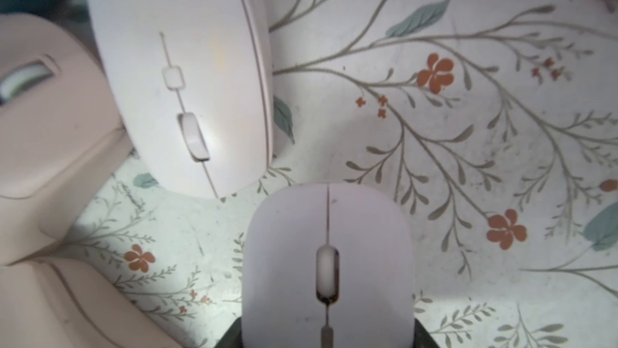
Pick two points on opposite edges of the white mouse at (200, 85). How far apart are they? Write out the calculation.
True span ≈ 5.8 cm
Edge pixels: (112, 89), (270, 83)
Span in the image = sqrt((270 - 112)^2 + (89 - 83)^2) = 158 px
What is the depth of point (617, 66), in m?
0.107
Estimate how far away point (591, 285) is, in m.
0.121
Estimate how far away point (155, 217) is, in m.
0.122
